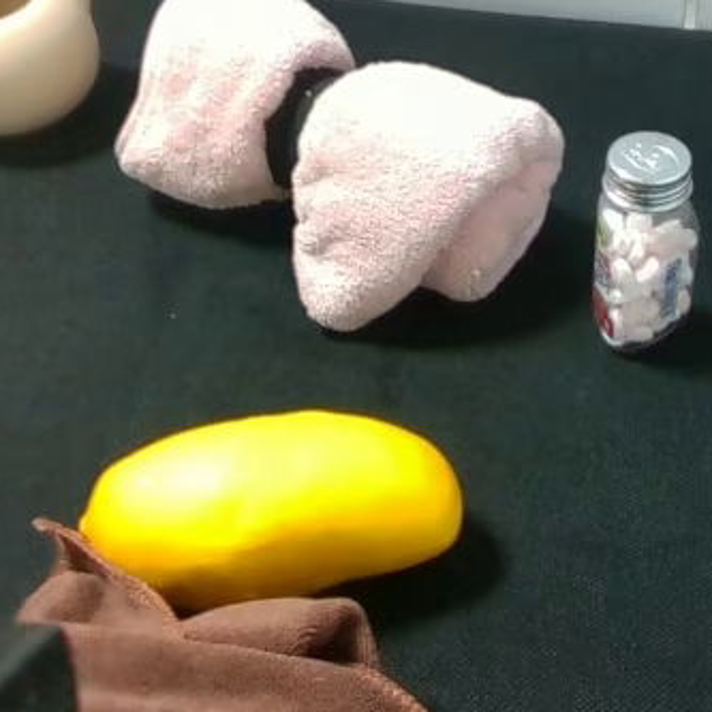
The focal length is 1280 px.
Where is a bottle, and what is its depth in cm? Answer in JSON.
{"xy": [646, 214], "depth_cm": 47.5}
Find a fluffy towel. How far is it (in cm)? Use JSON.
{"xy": [227, 48], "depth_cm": 53.2}
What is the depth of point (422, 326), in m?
0.529
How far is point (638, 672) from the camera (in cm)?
42.2
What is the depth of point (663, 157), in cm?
47.5
